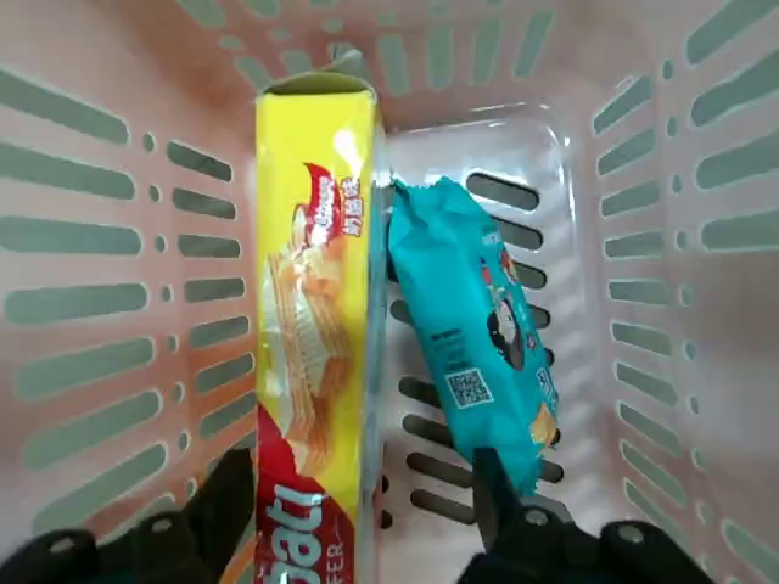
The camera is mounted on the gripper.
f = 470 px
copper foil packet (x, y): not found
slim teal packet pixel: [468, 330]
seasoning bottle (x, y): no seasoning bottle in this image
